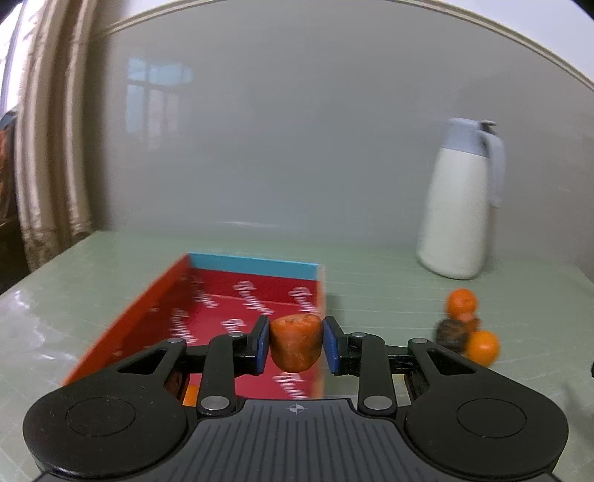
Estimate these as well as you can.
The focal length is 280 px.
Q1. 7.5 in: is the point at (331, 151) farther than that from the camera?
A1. Yep

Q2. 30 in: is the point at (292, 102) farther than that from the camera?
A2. Nope

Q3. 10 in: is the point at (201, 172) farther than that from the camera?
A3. Yep

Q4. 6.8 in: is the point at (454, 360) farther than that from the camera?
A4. Nope

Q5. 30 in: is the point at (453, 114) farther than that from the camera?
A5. Nope

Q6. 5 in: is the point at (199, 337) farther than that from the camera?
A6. Yep

